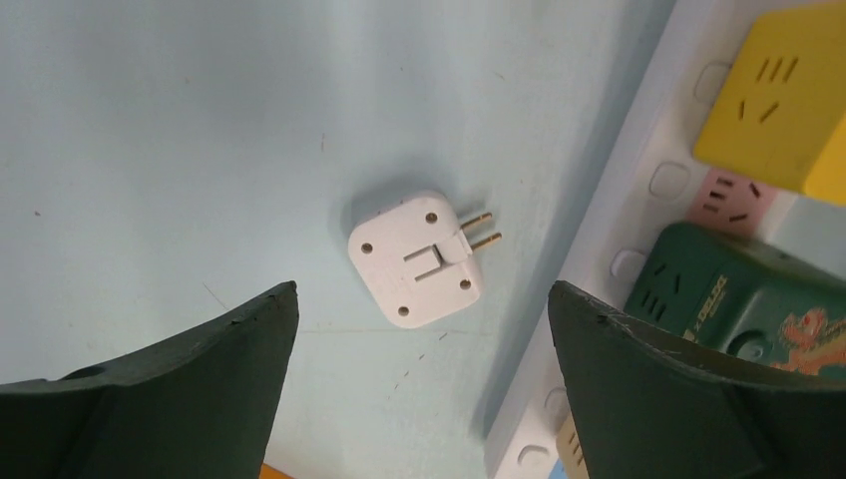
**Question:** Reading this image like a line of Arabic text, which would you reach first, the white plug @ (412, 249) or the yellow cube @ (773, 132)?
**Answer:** the yellow cube

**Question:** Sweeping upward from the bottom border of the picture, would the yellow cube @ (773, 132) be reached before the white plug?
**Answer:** no

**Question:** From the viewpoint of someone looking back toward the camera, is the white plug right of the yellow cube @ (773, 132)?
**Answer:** yes

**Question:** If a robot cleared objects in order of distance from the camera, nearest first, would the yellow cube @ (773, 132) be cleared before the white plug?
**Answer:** yes

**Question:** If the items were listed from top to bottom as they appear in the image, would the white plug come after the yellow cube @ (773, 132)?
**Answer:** yes

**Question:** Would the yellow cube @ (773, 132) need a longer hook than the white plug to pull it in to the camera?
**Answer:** no

